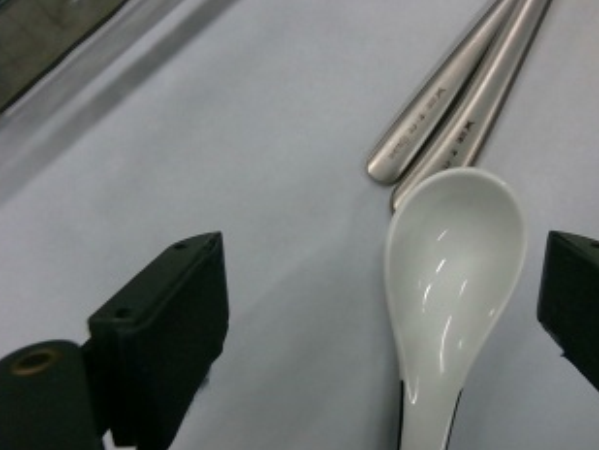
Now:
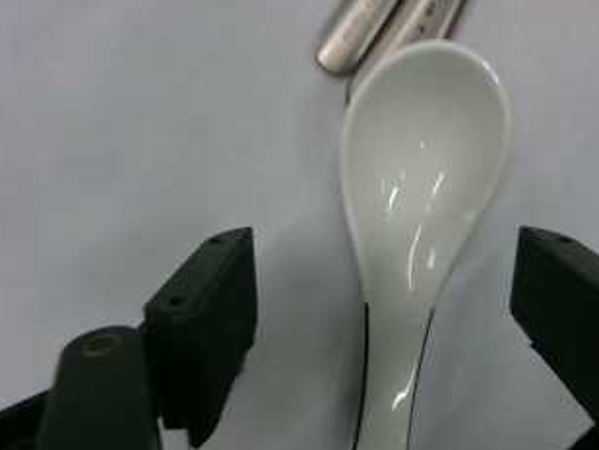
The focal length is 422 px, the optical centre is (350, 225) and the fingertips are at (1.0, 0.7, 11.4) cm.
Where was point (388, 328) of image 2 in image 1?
[421, 405]
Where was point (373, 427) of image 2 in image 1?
out of view
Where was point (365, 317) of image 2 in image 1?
[399, 392]
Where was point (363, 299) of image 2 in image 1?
[399, 377]
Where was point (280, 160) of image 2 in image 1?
[332, 251]
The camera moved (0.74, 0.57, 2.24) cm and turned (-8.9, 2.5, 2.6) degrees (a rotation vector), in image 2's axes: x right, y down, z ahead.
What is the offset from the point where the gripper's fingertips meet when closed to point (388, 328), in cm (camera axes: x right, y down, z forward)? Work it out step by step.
In image 1: (421, 405)
Lens distortion: small
Corrected for the turn = (421, 405) rotated by (8.9, -2.5, -2.6) degrees = (405, 328)
Disparity in x = 405 - 388 = 17 px
Pixels from centre = 405 - 350 = 55 px
Depth = (focal length · move right - pixels from centre · move ahead) / disparity = (422 · 0.74 - 55 · 2.24) / 17 = (312.28 - 123.2) / 17 = 189.08 / 17 = 11.1 cm
Right of the camera = (x - centre x) · depth / focal length = (388 - 350) · 11.1 / 422 = 1.0 cm
Down from the camera = (y - centre y) · depth / focal length = (328 - 225) · 11.1 / 422 = 2.7 cm
Offset = (right, down, depth) - fingertips = (1.0, 2.7, 11.1) - (1.0, 0.7, 11.4) = (0.0, 2.0, -0.3) cm
Between the fingers? maybe
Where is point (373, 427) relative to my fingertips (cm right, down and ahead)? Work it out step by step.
In image 1: out of view, so can't triangulate
Depth by eye ≈ 12.2 cm
Right of the camera = (x - centre x) · depth / focal length = (373 - 350) · 12.2 / 422 = 0.7 cm
Down from the camera = (y - centre y) · depth / focal length = (427 - 225) · 12.2 / 422 = 5.8 cm
Offset = (right, down, depth) - fingertips = (0.7, 5.8, 12.2) - (1.0, 0.7, 11.4) = (-0.3, 5.1, 0.8) cm
Between the fingers? no
